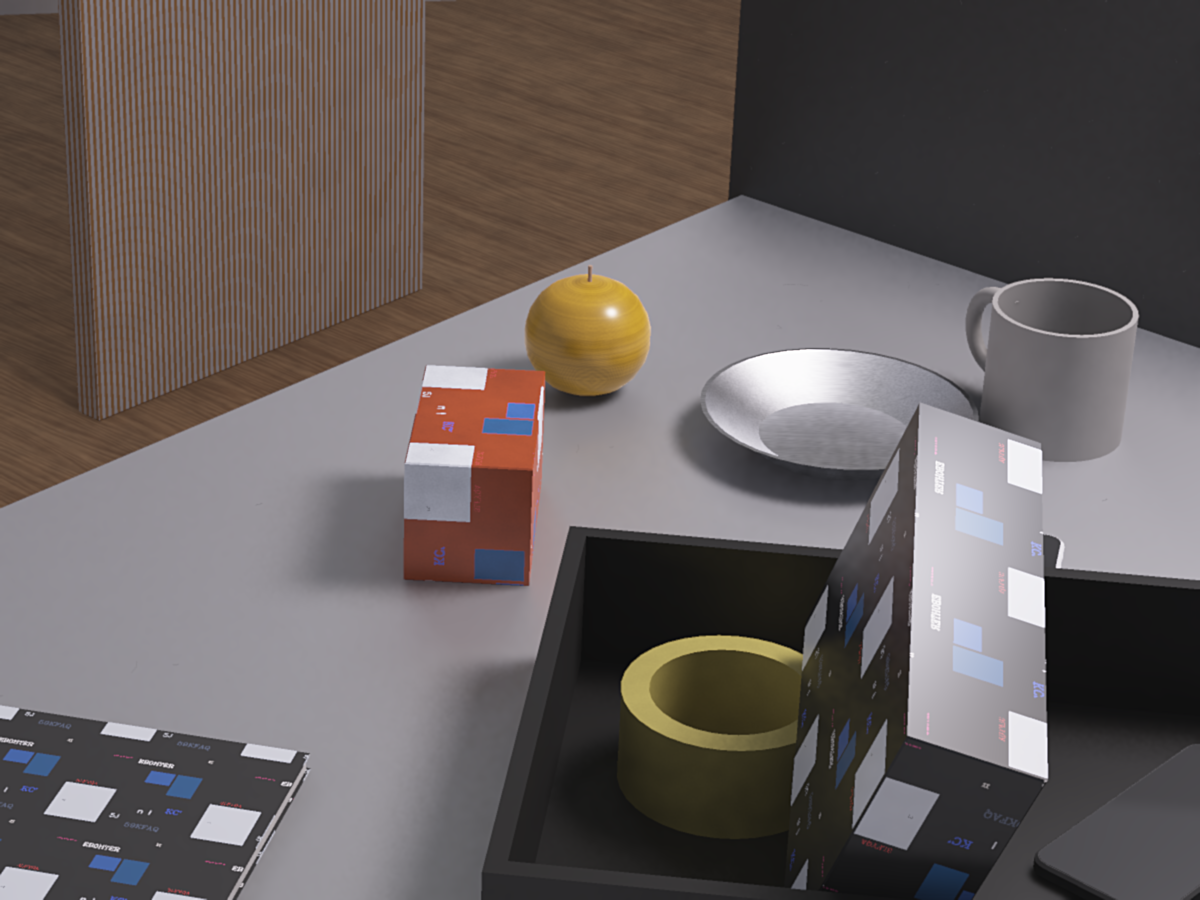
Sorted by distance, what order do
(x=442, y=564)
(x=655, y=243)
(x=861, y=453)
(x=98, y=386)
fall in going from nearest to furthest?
1. (x=442, y=564)
2. (x=861, y=453)
3. (x=655, y=243)
4. (x=98, y=386)

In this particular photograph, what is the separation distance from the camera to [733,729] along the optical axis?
1.36 metres

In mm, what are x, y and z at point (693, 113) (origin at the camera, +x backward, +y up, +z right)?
(-4375, 528, 147)

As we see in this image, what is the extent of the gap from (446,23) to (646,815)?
11.667 ft

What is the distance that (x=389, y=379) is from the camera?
1714mm

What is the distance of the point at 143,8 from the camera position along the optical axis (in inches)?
124.71

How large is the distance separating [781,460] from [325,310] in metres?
2.05

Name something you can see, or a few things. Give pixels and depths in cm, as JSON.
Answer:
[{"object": "plate", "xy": [826, 407], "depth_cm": 169.3}, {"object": "box", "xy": [474, 476], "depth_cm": 146.2}]

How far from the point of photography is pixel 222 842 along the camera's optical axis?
4.112 ft

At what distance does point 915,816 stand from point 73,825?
0.40 m

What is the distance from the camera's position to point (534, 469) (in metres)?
1.48

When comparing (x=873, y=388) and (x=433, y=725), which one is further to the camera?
(x=873, y=388)

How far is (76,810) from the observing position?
127.1 cm

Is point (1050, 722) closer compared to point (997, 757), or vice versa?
point (997, 757)

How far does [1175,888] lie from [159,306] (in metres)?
2.27

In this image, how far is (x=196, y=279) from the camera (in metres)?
3.38

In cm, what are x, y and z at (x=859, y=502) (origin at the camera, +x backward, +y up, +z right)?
(-159.3, -3.0, 14.8)

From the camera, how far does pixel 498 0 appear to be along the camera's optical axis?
4.85 meters
